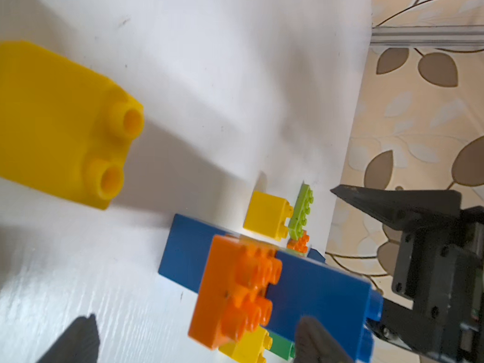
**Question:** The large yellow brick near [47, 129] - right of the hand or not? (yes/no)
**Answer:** No

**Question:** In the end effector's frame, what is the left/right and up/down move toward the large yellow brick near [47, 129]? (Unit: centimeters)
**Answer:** Left 3.7cm and up 5.9cm

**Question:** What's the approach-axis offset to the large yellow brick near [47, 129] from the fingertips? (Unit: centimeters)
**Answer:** 0.9cm

